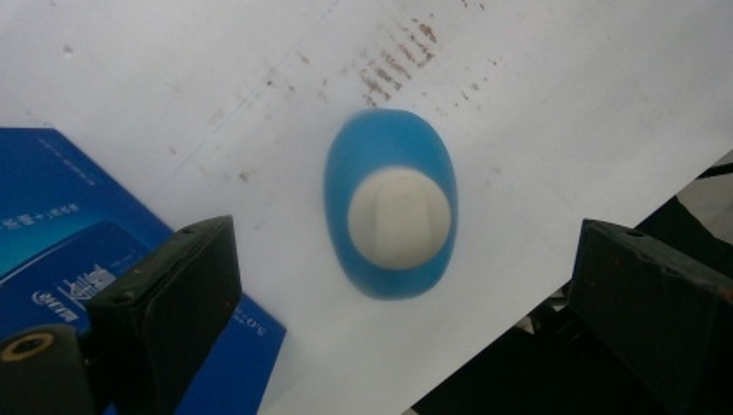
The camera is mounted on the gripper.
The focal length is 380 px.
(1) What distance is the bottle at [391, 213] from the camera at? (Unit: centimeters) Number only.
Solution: 10.8
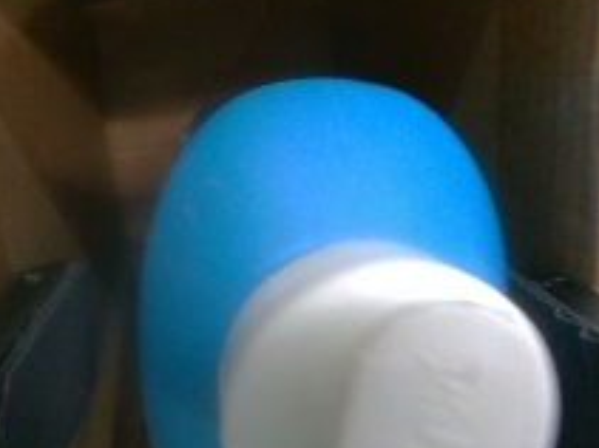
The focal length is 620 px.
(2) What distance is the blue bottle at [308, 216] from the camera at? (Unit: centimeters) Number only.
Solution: 7.5
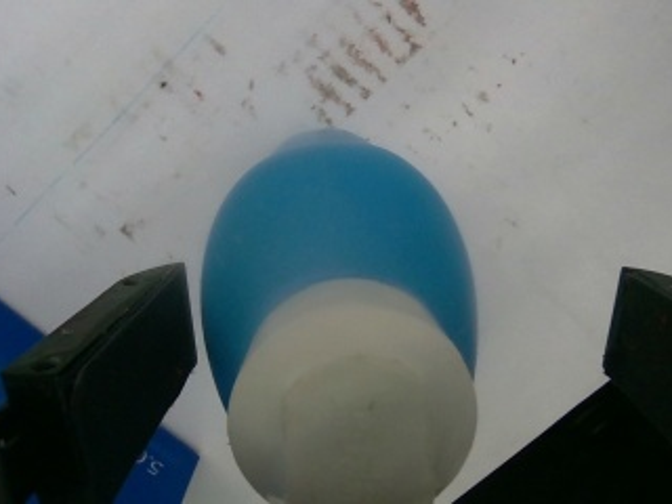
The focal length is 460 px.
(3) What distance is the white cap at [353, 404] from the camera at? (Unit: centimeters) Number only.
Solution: 4.8
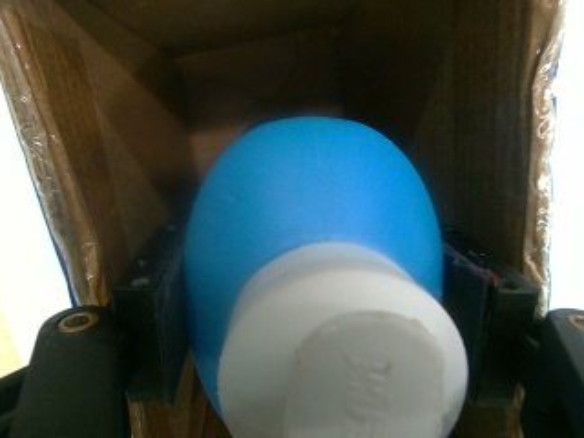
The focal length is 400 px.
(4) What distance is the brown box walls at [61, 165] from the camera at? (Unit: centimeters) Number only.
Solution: 7.5
